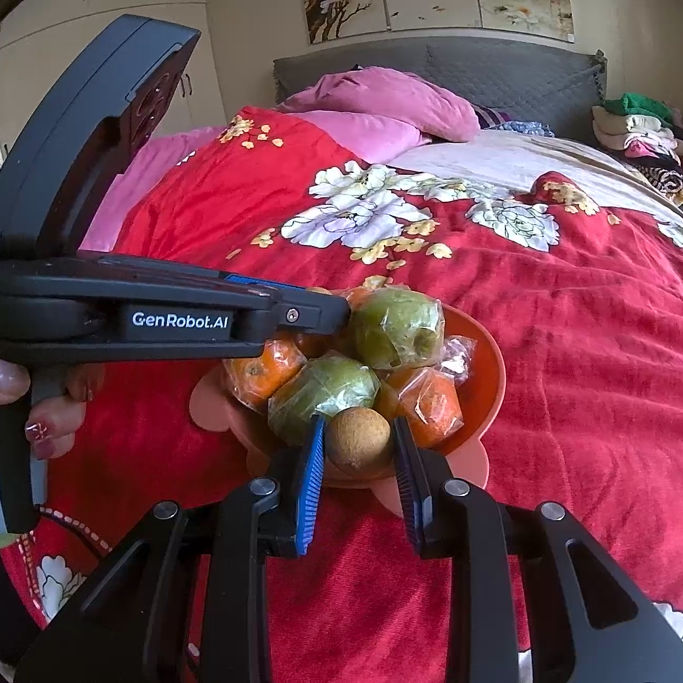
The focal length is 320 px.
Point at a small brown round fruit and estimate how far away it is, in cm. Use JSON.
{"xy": [357, 440], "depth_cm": 10.6}
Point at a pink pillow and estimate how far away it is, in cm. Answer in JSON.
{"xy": [375, 138], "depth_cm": 58.0}
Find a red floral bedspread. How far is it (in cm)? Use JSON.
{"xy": [588, 285], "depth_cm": 19.2}
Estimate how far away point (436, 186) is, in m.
0.419
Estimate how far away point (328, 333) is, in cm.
15.2
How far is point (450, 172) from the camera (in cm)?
52.7
